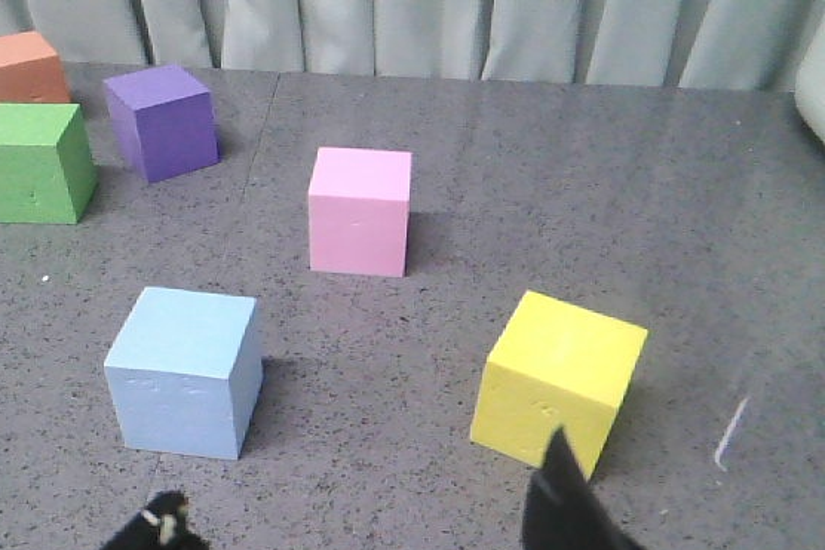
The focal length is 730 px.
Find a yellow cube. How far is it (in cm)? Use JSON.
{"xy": [563, 359], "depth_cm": 34.2}
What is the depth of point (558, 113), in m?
0.662
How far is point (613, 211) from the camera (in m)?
0.545
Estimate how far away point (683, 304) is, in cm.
46.6
